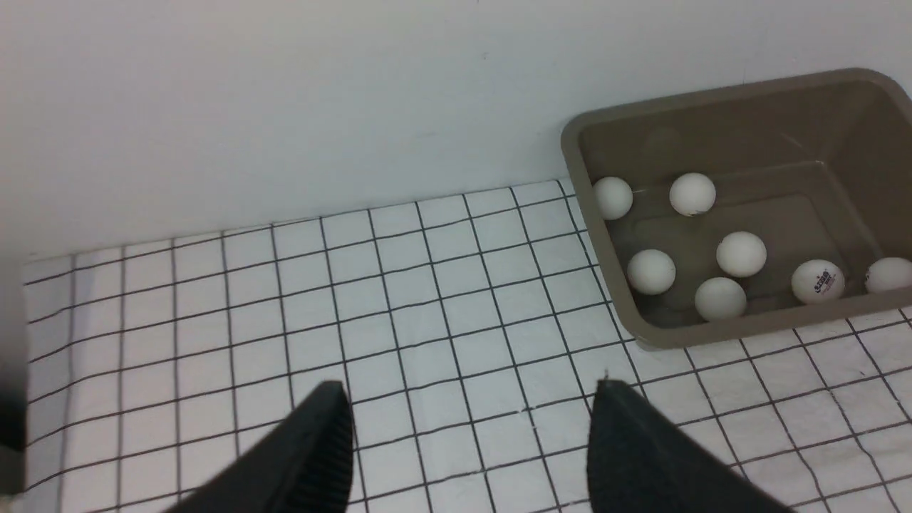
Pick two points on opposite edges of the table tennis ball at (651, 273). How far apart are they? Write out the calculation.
True size ~ 4.0 cm
Endpoints: (651, 249), (651, 294)
Size in the image = 294 - 249 = 45 px
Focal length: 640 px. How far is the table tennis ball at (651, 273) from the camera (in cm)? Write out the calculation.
Distance = focal length * true size / size in the image = 640 * 4.0 / 45 = 56.9 cm
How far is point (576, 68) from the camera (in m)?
0.54
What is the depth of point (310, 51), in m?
0.48
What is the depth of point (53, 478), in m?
0.54
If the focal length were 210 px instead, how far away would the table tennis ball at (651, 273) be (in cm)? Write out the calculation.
Distance = focal length * true size / size in the image = 210 * 4.0 / 45 = 18.7 cm
